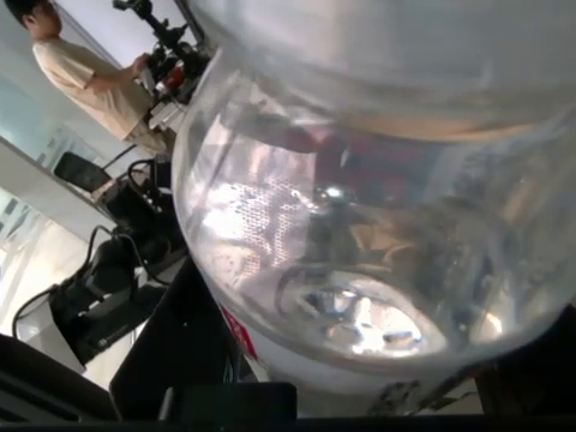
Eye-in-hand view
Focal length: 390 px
[request] What's the z-distance of point (131, 292) from the camera? Measure in millimetres. Digits only.
[reply] 584
[request] how about point (155, 180), is it farther than 300 millimeters from the camera
(yes/no)
[reply] Yes.
[request] Under 400 millimeters from the camera, point (51, 348)? (yes/no)
[reply] No.
[request] What's the z-distance of point (143, 246) from the camera? Measure in millimetres. Digits only.
[reply] 569
[request] What's the range from the camera to point (148, 189)? Measure in millimetres. Digits only.
[reply] 562
[request] Give me the range from the camera to point (143, 203). Measure in millimetres. Digits only.
[reply] 561
